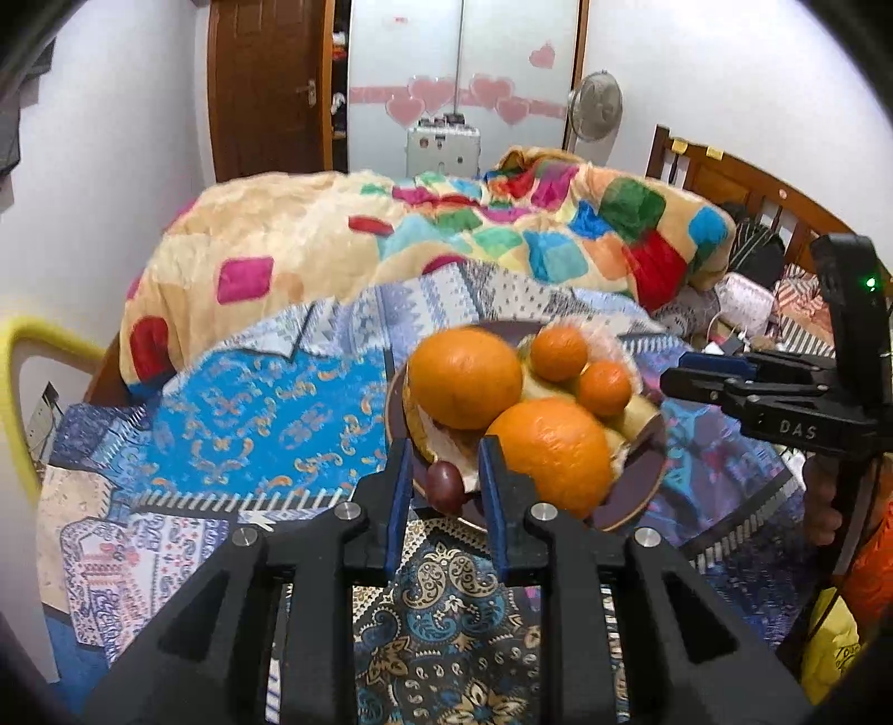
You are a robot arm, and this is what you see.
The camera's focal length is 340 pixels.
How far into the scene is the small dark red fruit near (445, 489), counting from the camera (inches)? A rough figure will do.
Maybe 6 in.
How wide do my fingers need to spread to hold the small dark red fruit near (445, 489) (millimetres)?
Around 20 mm across.
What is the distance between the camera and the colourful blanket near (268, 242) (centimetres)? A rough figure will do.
Close to 48 cm.
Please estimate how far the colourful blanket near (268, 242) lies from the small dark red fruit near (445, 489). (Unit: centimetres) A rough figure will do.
Estimated: 50 cm.
